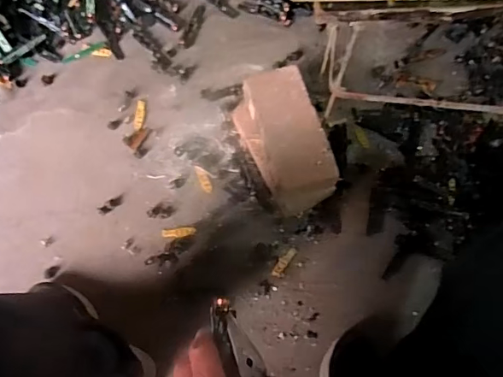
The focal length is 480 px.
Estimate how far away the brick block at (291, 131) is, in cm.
85.5
